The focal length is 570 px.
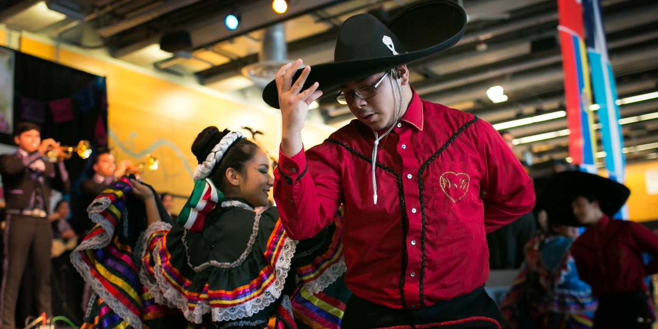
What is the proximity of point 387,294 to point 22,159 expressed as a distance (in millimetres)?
5224

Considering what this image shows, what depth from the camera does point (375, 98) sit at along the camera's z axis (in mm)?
1545

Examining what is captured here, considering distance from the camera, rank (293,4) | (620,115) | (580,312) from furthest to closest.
(620,115)
(293,4)
(580,312)

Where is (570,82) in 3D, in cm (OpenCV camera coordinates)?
(189, -64, 443)

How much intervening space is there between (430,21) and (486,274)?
77cm

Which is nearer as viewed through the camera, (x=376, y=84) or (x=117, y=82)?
(x=376, y=84)

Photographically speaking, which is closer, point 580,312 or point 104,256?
point 104,256

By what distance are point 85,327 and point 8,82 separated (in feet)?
17.1

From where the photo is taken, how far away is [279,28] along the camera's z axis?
7.60 m

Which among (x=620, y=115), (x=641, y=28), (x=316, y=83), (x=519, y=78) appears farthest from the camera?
(x=620, y=115)

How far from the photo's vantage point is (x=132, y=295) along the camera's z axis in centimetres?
247

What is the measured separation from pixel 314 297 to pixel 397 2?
5.80 m

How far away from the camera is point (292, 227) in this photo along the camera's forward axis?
1.48 m

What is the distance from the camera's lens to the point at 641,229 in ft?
12.5

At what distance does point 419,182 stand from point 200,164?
1.30 meters

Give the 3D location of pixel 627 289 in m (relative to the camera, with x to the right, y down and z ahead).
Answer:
(2.00, 0.84, 3.81)

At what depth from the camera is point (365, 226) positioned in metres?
1.55

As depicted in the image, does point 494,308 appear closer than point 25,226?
Yes

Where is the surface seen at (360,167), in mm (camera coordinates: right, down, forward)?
(88, 9, 1602)

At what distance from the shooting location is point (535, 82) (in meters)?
10.4

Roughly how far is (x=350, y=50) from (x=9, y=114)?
6209mm

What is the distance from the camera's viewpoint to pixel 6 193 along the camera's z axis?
554 centimetres

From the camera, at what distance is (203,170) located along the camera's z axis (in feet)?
8.16
